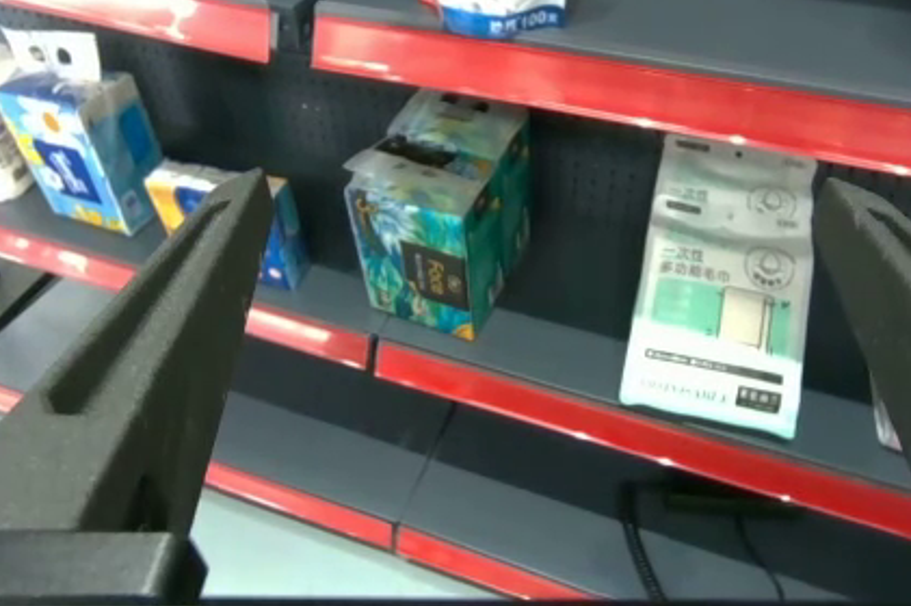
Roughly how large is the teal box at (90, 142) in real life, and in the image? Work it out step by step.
True size ≈ 19.4 cm
Opposite edges: (56, 76), (136, 229)
Size in pixels = √((136 - 56)² + (229 - 76)²) = 173 px
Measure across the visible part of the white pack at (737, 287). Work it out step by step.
True size ≈ 16.4 cm
Opposite edges: (643, 271), (807, 300)
Size in pixels = √((807 - 643)² + (300 - 271)²) = 167 px
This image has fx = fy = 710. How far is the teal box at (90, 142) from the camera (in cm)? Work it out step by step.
Depth = focal length · true size / size in pixels = 710 · 19.4 / 173 = 79.6 cm
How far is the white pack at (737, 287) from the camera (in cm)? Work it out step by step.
Depth = focal length · true size / size in pixels = 710 · 16.4 / 167 = 69.7 cm
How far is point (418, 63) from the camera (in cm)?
50.6
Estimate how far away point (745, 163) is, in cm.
77.1
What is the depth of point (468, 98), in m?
0.773
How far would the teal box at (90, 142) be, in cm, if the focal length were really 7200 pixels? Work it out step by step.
Depth = focal length · true size / size in pixels = 7200 · 19.4 / 173 = 807.4 cm
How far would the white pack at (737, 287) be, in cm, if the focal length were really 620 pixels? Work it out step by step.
Depth = focal length · true size / size in pixels = 620 · 16.4 / 167 = 60.9 cm
